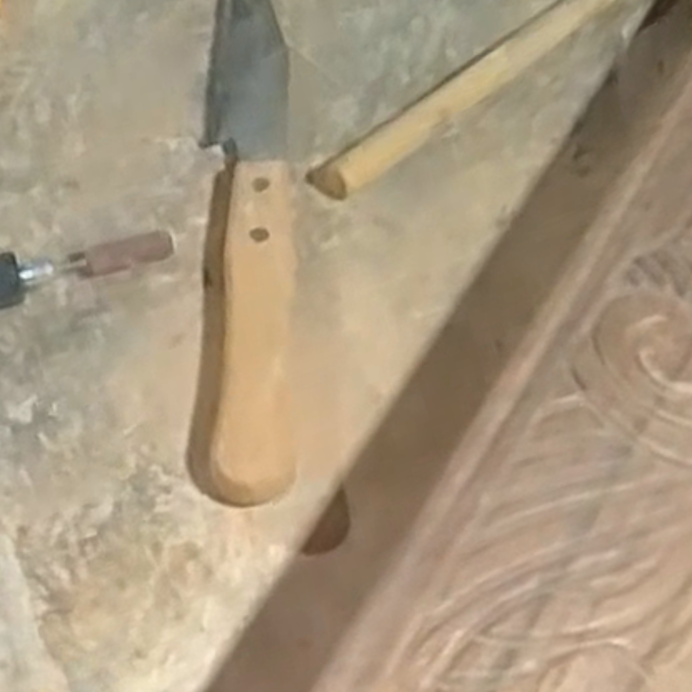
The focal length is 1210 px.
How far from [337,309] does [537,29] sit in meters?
0.178

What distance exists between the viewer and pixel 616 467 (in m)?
0.389

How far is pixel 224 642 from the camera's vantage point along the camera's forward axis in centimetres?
39.1

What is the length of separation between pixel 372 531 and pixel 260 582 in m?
0.042

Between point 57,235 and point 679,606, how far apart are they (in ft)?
0.892

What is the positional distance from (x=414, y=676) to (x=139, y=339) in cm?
17.4

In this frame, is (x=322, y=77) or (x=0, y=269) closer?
(x=0, y=269)

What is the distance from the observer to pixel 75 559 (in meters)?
0.406

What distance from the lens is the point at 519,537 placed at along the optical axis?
0.372 meters

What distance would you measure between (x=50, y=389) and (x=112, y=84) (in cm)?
15.6

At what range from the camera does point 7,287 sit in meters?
0.448

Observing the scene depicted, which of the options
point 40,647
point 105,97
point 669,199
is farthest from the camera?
point 105,97

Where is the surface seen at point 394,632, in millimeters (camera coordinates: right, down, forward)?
(14, 83, 350)

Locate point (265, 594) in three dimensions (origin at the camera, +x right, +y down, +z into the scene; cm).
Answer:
(-2.7, 8.3, 40.1)

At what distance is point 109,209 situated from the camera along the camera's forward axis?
48.8 centimetres

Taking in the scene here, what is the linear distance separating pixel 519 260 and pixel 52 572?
21.5cm

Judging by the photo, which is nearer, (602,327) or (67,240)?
(602,327)

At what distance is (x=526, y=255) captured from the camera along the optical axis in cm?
48.1

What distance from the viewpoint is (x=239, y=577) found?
40.4 centimetres

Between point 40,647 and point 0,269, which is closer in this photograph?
point 40,647

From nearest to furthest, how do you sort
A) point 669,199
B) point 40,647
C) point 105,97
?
point 40,647
point 669,199
point 105,97

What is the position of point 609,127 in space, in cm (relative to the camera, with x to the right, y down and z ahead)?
(11.3, -9.4, 52.3)

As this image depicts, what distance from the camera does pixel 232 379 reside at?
0.427m
